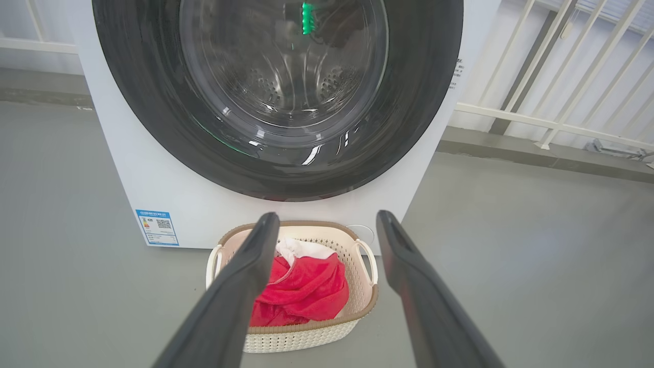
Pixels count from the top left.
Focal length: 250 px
Pixel [527, 229] sits 39.0 inches from the camera.
Pixel [204, 161] sits 16.9 inches from the camera.
Pixel [144, 123] sits 15.2 inches from the camera.
